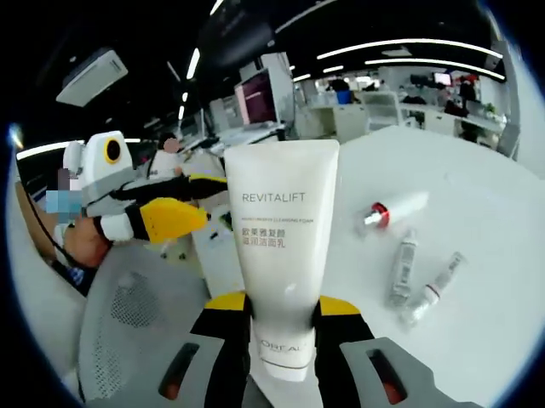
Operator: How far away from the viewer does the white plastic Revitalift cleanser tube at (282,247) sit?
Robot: 83 mm
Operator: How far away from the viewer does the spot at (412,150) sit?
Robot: 510 mm
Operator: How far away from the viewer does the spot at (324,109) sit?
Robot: 3122 mm
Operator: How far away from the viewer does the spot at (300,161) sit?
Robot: 76 mm
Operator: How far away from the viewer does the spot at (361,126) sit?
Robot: 2254 mm
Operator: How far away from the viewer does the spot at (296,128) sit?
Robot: 3558 mm
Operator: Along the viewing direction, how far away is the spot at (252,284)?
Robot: 90 mm
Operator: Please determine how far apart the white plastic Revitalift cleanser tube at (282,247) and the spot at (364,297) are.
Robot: 176 mm
